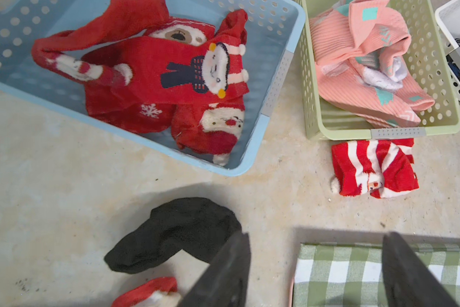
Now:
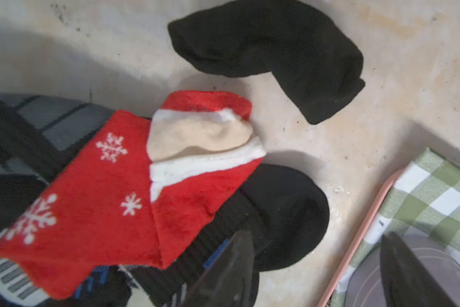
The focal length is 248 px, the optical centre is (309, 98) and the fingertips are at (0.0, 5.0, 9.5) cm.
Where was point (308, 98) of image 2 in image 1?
[210, 254]
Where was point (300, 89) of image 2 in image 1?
[203, 251]
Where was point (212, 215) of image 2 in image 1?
out of view
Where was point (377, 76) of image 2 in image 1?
[259, 211]
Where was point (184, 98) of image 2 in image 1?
[124, 300]
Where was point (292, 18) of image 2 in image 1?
[186, 209]
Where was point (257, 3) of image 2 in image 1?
[161, 213]
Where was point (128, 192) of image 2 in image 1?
out of view
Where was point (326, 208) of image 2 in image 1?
out of view
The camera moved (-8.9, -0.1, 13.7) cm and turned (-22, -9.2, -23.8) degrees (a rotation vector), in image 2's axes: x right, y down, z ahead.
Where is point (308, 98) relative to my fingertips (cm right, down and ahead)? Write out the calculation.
Same point in image 1: (210, 254)
Lens distortion: small
With the camera's turn undone = (210, 254) rotated by (22, 9.2, 23.8) degrees = (234, 105)
Disparity in x = 234 - 308 = -74 px
Pixels from centre = 234 - 309 = -75 px
Depth = (focal length × move right - pixels from centre × move ahead) / disparity = (248 × (-8.9) - (-75) × 13.7) / (-74) = (-2207.2 - (-1027.5)) / (-74) = -1179.7 / (-74) = 15.9 cm
Right of the camera = (x - centre x) × depth / focal length = (308 - 309) × 15.9 / 248 = -0.1 cm
Down from the camera = (y - centre y) × depth / focal length = (98 - 98) × 15.9 / 248 = 0.0 cm
From the fingertips = (right, down, depth) - fingertips = (-0.1, 0.0, 15.9) - (0.0, 5.0, 9.5) = (-0.1, -5.0, 6.4) cm
Would the fingertips close on that exact spot? no
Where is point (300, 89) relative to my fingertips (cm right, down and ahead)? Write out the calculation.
Same point in image 1: (203, 251)
Lens distortion: small
With the camera's turn undone = (203, 251) rotated by (22, 9.2, 23.8) degrees = (230, 100)
Disparity in x = 230 - 300 = -70 px
Pixels from centre = 230 - 309 = -79 px
Depth = (focal length × move right - pixels from centre × move ahead) / disparity = (248 × (-8.9) - (-79) × 13.7) / (-70) = (-2207.2 - (-1082.3)) / (-70) = -1124.9 / (-70) = 16.1 cm
Right of the camera = (x - centre x) × depth / focal length = (300 - 309) × 16.1 / 248 = -0.6 cm
Down from the camera = (y - centre y) × depth / focal length = (89 - 98) × 16.1 / 248 = -0.6 cm
From the fingertips = (right, down, depth) - fingertips = (-0.6, -0.6, 16.1) - (0.0, 5.0, 9.5) = (-0.6, -5.6, 6.6) cm
Would the fingertips close on that exact spot? no
